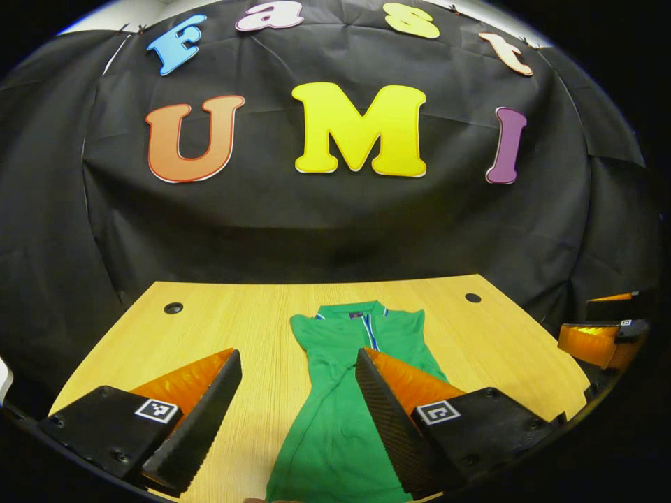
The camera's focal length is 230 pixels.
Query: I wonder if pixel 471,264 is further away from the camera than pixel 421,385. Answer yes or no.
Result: Yes
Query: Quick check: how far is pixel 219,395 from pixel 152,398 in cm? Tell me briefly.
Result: Best guess: 3.5 centimeters.
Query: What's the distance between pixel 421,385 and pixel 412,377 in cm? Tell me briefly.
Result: It's about 0.9 centimeters.
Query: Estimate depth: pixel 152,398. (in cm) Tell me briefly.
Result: I'd estimate 5.2 centimeters.
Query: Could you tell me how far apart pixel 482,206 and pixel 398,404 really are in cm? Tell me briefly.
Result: About 73.5 centimeters apart.
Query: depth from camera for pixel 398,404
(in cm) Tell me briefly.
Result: Looks like 7.7 centimeters.
